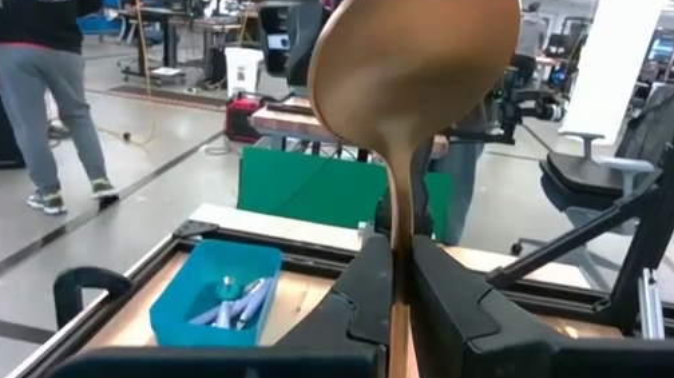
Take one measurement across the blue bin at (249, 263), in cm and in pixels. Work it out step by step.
Physical size ≈ 14.4 cm
Edge pixels: (163, 291), (272, 296)
Size in pixels = √((272 - 163)² + (296 - 291)²) = 109 px
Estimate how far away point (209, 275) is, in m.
0.649
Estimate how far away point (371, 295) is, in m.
0.072
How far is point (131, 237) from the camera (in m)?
2.411
